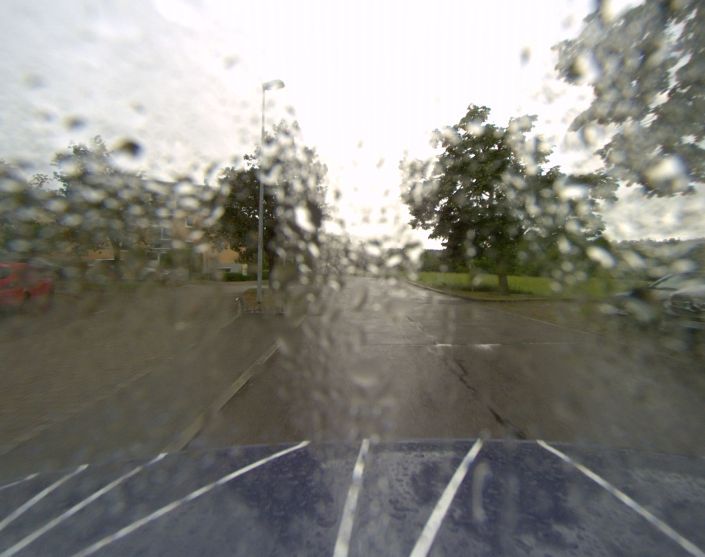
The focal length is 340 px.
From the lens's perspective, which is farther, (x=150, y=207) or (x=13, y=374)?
(x=150, y=207)

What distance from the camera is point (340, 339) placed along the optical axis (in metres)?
7.87

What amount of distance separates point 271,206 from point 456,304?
28.3 feet

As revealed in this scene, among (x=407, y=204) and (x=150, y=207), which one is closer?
(x=407, y=204)

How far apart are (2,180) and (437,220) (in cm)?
2417

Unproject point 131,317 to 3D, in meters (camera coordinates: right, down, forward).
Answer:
(-6.69, 1.16, 10.73)

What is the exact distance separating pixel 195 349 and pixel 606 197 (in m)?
15.8

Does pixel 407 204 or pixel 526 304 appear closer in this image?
pixel 526 304

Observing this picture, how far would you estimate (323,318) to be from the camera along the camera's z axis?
11.3m

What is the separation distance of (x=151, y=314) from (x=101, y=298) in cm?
511

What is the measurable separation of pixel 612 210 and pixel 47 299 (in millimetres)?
22263

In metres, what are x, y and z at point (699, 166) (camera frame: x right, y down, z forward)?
(5.54, -1.78, 5.08)

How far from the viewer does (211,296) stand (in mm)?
17204

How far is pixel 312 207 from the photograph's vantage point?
16.4 metres

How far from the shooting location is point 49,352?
22.3 ft

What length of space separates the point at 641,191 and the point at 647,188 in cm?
118

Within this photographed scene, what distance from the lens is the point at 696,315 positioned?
5.26 m

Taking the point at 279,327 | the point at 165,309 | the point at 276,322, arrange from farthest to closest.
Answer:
the point at 165,309 → the point at 276,322 → the point at 279,327

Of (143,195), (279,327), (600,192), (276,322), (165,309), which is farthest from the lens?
(143,195)

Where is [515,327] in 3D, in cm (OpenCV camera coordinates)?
(424, 127, 858)

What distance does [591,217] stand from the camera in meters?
13.5

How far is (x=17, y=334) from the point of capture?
8487 millimetres

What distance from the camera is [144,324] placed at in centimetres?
970
